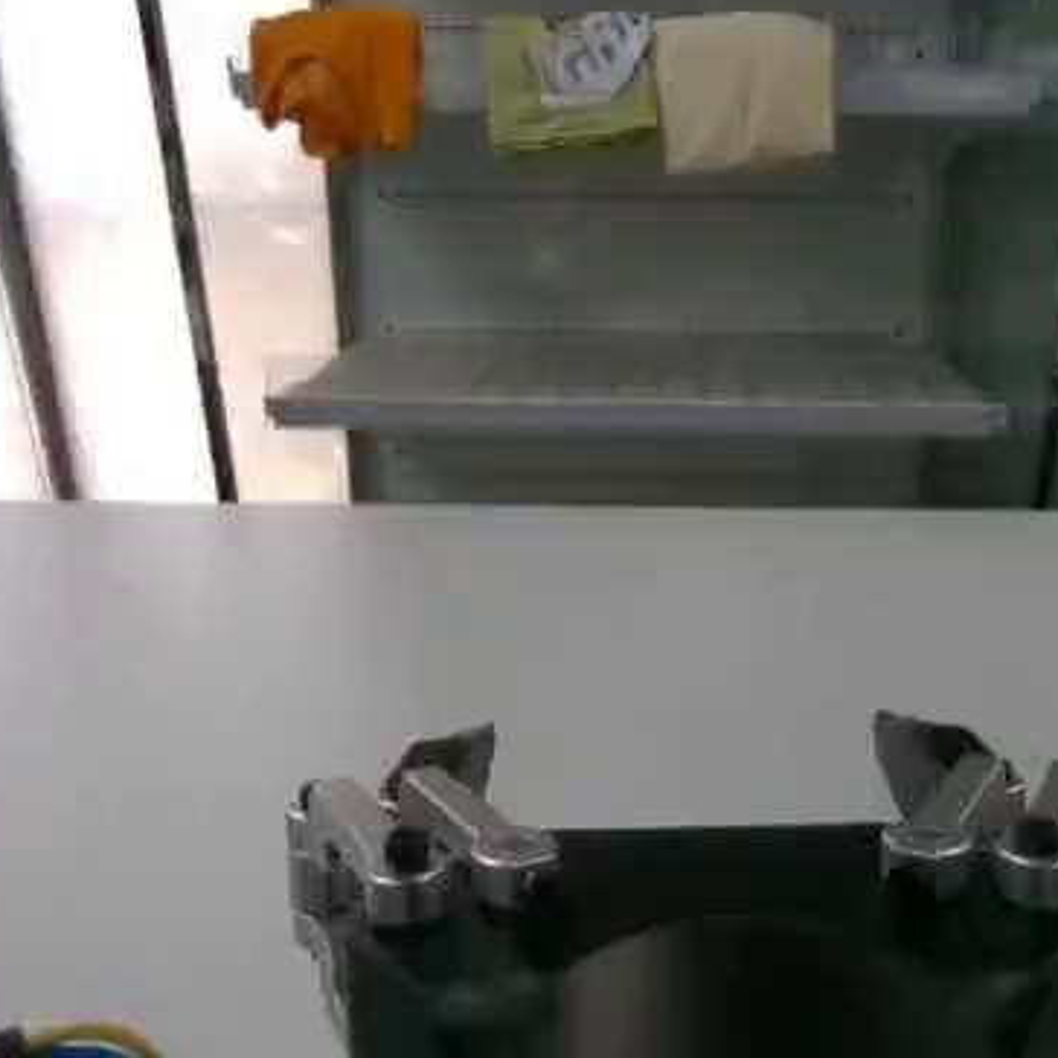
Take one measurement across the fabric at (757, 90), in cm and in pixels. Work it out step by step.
Physical span ≈ 18.7 cm
Edges: (660, 97), (831, 85)
Span in pixels = sqrt((831 - 660)^2 + (97 - 85)^2) = 171 px
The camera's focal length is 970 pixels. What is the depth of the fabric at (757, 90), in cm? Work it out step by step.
Distance from the camera = focal length * physical span / span in pixels = 970 * 18.7 / 171 = 106.1 cm
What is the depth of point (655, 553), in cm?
57.9
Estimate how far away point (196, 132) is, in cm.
163.8
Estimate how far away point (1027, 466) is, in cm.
113.3
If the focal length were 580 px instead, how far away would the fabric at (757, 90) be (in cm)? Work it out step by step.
Distance from the camera = focal length * physical span / span in pixels = 580 * 18.7 / 171 = 63.4 cm
